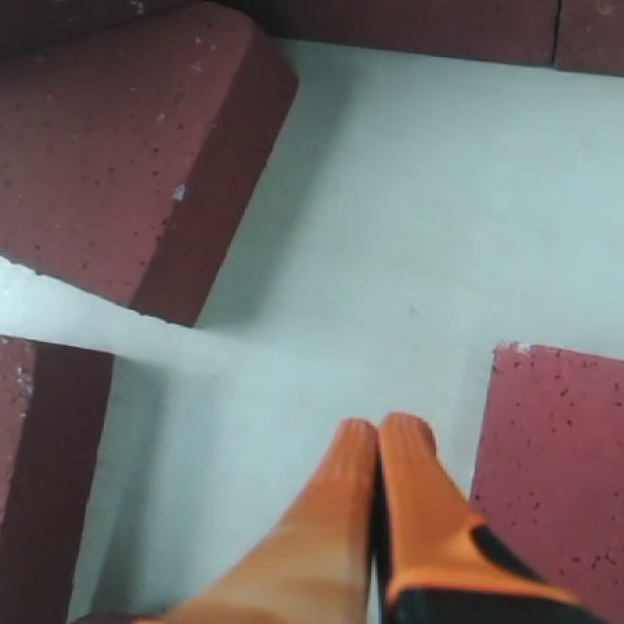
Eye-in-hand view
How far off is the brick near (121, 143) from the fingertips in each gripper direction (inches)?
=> Should be 3.8 inches left, 1.5 inches up and 5.9 inches forward.
